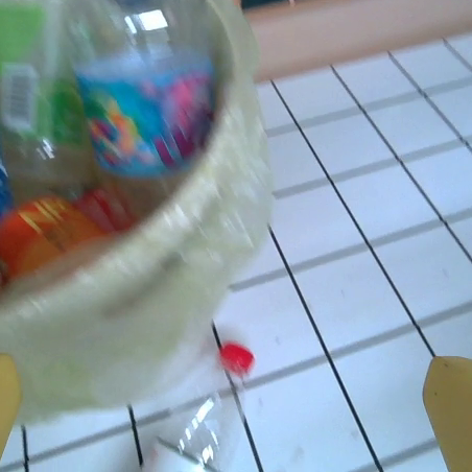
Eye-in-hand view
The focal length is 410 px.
Does the red cap at (236,357) measure under 2 centimeters across?
Answer: no
which direction in depth does the bottle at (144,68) travel to get to the red cap at (236,357): farther from the camera or closer to it?
Answer: farther
Reply with right or left: which side of the red cap at (236,357) is the bottle on in the image?
Answer: left
What vertical direction in the picture is the red cap at (236,357) from the bottle, up or down?
Answer: down
